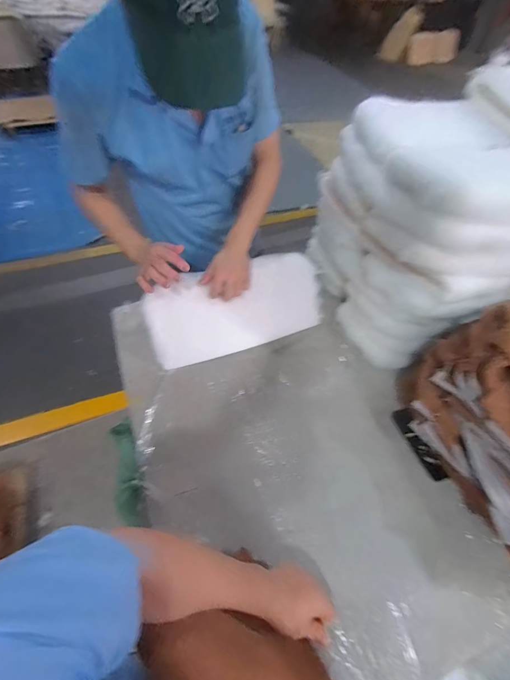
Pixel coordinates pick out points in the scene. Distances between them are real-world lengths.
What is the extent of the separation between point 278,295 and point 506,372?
0.507 meters

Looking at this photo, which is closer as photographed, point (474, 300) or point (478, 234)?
point (478, 234)

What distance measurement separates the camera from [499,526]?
1.704 ft

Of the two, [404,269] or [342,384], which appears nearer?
[404,269]

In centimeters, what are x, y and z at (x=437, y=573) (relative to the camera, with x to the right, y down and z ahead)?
(33.7, 43.3, 57.9)

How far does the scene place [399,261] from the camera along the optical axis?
2.121 ft

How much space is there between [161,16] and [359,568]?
0.898 m

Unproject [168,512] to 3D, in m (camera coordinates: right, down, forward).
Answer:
(-0.173, 0.345, 0.621)

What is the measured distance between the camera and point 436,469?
2.186 ft

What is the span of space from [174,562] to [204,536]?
26.7 centimetres

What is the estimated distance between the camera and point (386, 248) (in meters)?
0.670

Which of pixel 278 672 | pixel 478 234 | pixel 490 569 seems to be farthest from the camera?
pixel 490 569

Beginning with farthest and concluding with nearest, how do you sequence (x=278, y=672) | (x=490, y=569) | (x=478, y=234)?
1. (x=490, y=569)
2. (x=478, y=234)
3. (x=278, y=672)

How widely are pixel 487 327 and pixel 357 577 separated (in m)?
0.521

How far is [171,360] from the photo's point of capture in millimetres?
800

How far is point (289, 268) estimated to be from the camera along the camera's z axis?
0.832m

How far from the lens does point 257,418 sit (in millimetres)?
746

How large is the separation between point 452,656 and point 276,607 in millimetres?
348

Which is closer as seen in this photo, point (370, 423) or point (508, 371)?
point (508, 371)

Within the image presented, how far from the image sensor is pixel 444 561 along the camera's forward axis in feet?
1.929

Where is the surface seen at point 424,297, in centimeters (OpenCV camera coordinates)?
(33.9, -8.4, 63.6)

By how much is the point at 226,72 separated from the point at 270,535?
29.95 inches

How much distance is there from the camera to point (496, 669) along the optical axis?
2.414 feet
